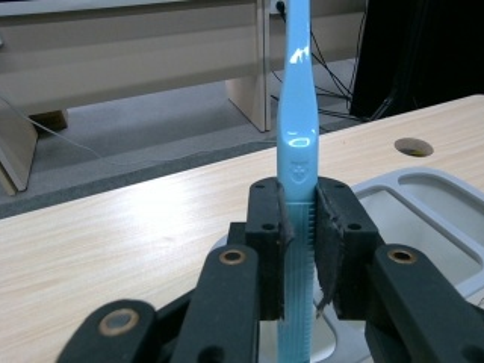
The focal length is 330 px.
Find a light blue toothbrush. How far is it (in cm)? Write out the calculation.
Location: (298, 124)
Edge pixels: (280, 181), (316, 181)
Size in the image = 316 - 280 = 36 px
Real size ~ 1.0 cm
Distance = focal length * real size / size in the image = 330 * 1.0 / 36 = 9.2 cm
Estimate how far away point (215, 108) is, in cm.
211.1
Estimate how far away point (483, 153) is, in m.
0.435
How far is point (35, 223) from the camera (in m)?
0.328
